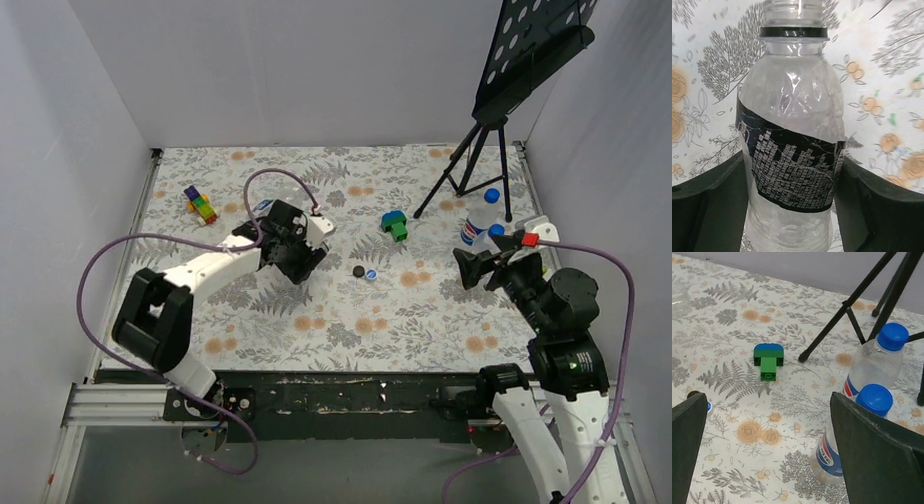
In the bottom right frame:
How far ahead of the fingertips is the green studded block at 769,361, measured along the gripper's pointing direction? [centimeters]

25.2

